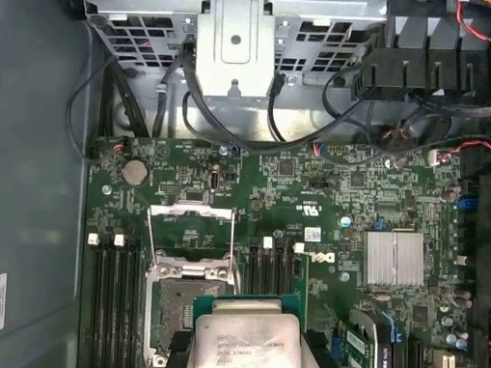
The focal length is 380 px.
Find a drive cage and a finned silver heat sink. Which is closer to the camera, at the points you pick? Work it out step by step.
Drive cage: pixel (238, 19), depth: about 23.8 cm
Finned silver heat sink: pixel (394, 256), depth: about 29.8 cm
Compare the depths: 23.8 < 29.8
Answer: drive cage
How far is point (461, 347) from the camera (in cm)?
29.6
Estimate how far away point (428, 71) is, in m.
0.241
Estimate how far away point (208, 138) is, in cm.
31.4
